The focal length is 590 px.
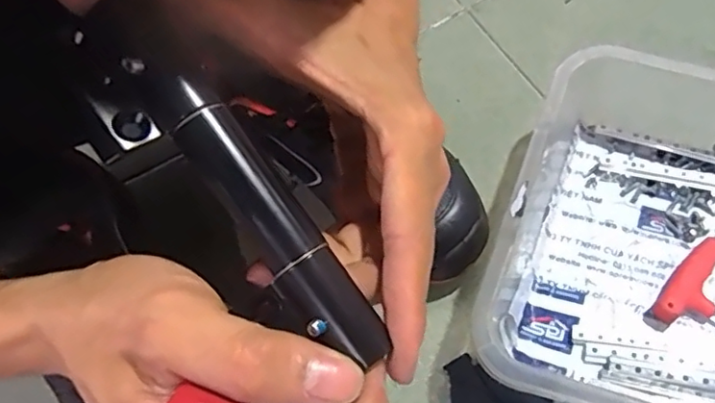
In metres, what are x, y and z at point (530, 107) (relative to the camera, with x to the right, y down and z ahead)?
(0.159, -0.086, 0.522)

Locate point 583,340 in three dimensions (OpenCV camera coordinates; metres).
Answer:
(0.162, 0.099, 0.391)

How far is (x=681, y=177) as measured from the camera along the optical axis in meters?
0.429

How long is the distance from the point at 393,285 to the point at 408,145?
5.0 cm

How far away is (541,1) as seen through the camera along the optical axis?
1.885ft

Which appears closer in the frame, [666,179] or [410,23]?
[410,23]

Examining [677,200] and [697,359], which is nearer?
[697,359]

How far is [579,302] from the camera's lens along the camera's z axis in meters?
0.410

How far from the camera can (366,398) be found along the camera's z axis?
18.7 centimetres

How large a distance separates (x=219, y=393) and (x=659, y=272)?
34.9cm

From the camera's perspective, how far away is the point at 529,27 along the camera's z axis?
0.565m

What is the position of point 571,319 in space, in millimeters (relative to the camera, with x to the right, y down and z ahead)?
(157, 86, 404)

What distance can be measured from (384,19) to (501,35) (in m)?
0.338

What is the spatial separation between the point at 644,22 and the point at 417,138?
0.444 metres

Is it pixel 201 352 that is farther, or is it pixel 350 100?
pixel 350 100

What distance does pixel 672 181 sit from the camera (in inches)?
17.02

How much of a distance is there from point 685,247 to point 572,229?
88mm

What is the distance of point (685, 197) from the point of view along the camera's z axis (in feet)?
1.401

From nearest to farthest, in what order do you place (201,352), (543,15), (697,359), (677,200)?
(201,352), (697,359), (677,200), (543,15)

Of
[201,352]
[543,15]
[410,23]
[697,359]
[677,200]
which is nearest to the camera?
[201,352]

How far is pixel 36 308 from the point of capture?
221 mm

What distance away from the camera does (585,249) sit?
16.97 inches

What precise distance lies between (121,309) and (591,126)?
39.7 cm
